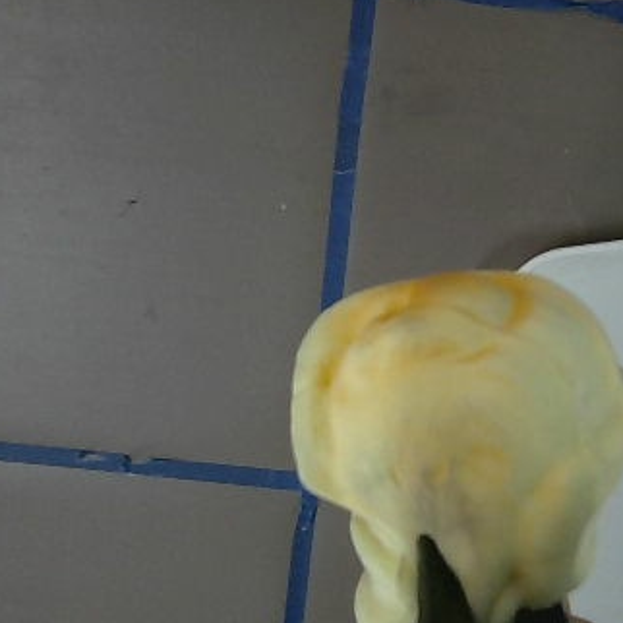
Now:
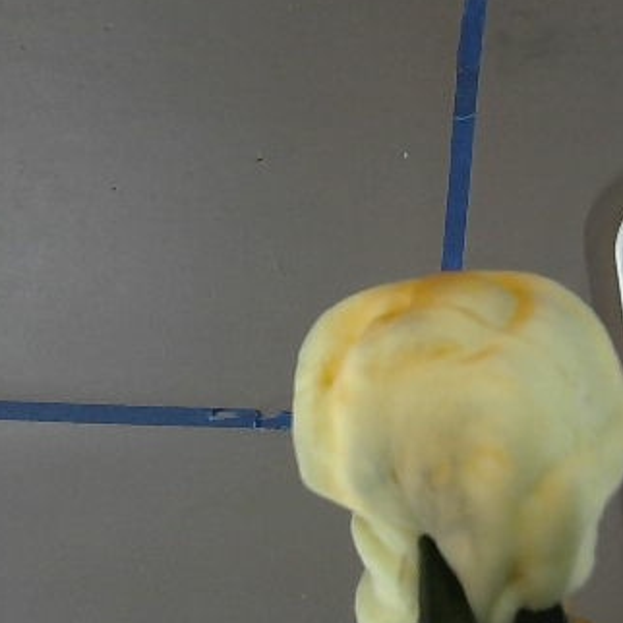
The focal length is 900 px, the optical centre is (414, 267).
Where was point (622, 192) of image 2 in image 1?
[508, 257]
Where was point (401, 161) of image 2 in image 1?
[278, 212]
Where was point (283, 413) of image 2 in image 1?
[152, 458]
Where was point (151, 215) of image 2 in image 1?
[22, 252]
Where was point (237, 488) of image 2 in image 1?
[103, 531]
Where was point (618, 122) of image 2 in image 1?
[504, 186]
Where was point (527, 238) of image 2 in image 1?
hidden
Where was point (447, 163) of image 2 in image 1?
[326, 217]
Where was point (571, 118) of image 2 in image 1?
[456, 179]
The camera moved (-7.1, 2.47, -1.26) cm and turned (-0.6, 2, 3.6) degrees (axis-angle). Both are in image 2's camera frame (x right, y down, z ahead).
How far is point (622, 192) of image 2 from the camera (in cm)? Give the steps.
Same point in image 1: (508, 257)
Lens distortion: small
Without the rotation = (508, 257) rotated by (0.6, -2, -3.6) degrees = (475, 243)
Shift in x = 475 − 622 = -147 px
Pixels from centre = 475 − 414 = 61 px
Depth = (focal length × move right − pixels from centre × move ahead) ÷ shift = (900 × (-7.1) − 61 × (-1.26)) ÷ (-147) = (-6390 − (-76.86)) ÷ (-147) = -6313.14 ÷ (-147) = 42.9 cm
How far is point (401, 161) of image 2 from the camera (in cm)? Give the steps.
Same point in image 1: (278, 212)
Lens distortion: small
Without the rotation = (278, 212) rotated by (0.6, -2, -3.6) degrees = (242, 212)
Shift in x = 242 − 401 = -159 px
Pixels from centre = 242 − 414 = -172 px
Depth = (focal length × move right − pixels from centre × move ahead) ÷ shift = (900 × (-7.1) − (-172) × (-1.26)) ÷ (-159) = (-6390 − 216.72) ÷ (-159) = -6606.72 ÷ (-159) = 41.6 cm
